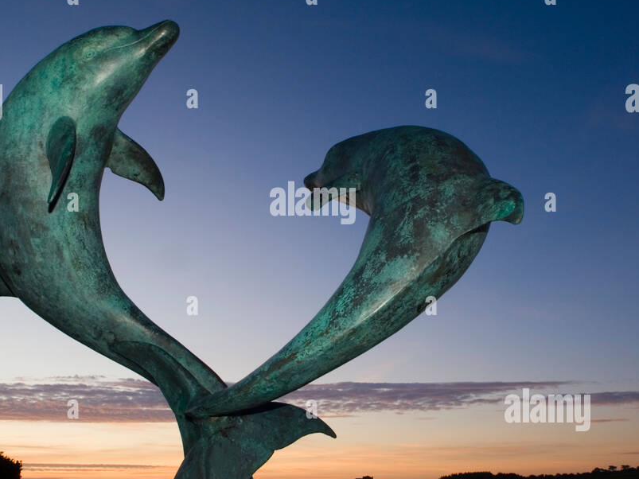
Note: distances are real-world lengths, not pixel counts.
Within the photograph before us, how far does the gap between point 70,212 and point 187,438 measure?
8.27 ft

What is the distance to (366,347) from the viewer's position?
6.76 metres

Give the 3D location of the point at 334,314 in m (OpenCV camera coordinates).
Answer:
(0.13, 0.65, 6.69)

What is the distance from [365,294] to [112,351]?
9.48ft

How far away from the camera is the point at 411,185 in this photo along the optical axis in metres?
6.96

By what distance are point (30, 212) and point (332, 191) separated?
303cm

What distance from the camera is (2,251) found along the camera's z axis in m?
7.75

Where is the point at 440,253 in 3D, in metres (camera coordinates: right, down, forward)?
(1.03, 0.12, 6.64)

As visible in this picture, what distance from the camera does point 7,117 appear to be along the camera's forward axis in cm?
759

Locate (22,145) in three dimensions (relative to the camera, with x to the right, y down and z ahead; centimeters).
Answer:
(-286, -91, 750)

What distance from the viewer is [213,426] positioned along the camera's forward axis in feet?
24.2

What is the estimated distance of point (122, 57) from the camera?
25.4 feet

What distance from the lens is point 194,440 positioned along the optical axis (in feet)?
24.8

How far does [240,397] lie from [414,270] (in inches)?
74.7

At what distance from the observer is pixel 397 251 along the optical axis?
6.71m

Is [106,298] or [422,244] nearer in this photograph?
[422,244]

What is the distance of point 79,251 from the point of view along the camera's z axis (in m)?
7.76

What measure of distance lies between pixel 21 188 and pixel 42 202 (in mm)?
235

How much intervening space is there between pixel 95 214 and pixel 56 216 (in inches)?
18.8
